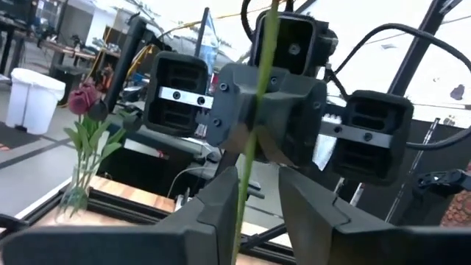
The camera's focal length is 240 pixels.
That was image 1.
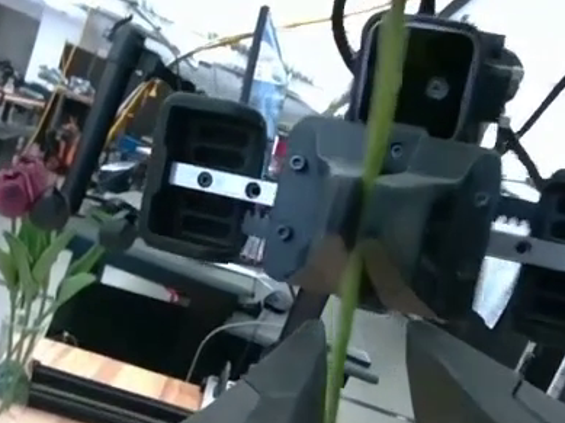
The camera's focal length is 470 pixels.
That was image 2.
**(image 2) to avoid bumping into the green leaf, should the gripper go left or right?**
Right.

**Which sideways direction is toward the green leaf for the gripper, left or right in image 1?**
Left.

